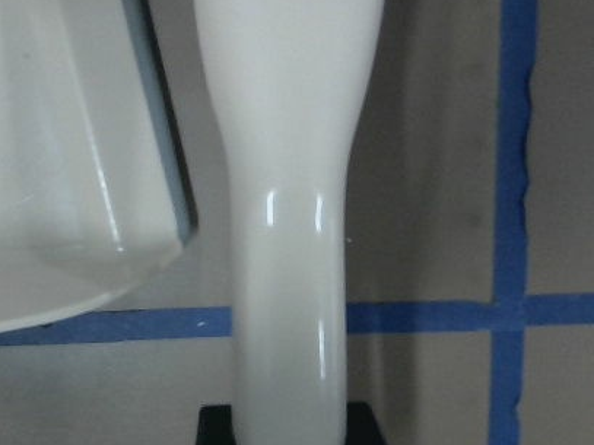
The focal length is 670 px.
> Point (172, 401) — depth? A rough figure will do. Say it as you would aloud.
two hundred nine millimetres
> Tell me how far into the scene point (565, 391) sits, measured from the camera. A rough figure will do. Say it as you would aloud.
two hundred fifteen millimetres
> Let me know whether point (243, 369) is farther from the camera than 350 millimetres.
no
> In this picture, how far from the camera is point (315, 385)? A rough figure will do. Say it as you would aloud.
one hundred forty-three millimetres
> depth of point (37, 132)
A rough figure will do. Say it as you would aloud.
one hundred eighty-four millimetres
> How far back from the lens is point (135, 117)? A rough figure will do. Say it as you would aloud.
one hundred eighty-four millimetres
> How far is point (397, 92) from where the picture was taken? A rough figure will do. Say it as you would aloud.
one hundred eighty-nine millimetres
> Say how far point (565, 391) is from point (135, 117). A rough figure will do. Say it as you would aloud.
one hundred fifty-three millimetres
